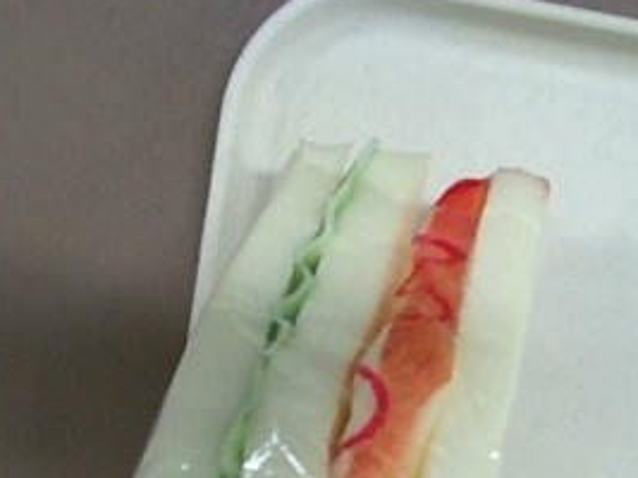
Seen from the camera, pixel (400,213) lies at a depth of 14.8 cm.
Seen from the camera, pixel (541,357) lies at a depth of 21.2 cm.
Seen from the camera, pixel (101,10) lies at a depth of 22.8 cm.
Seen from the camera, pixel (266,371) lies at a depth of 12.4 cm.
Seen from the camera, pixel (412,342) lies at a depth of 12.7 cm.
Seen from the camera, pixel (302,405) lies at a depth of 12.0 cm.
